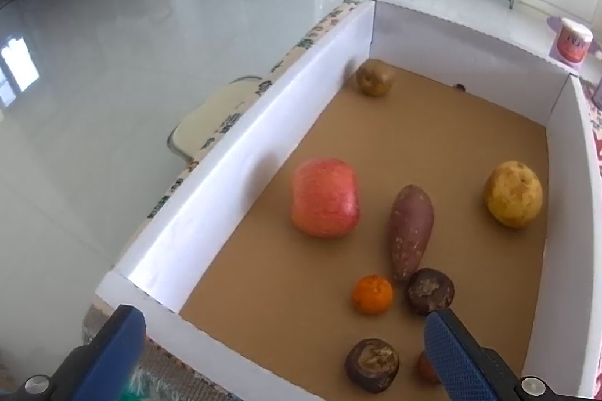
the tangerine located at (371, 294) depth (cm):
26.6
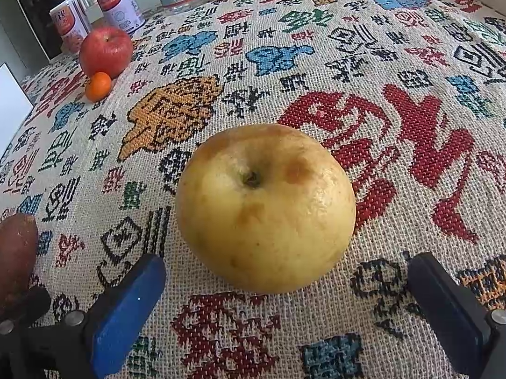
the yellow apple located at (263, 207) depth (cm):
8.6
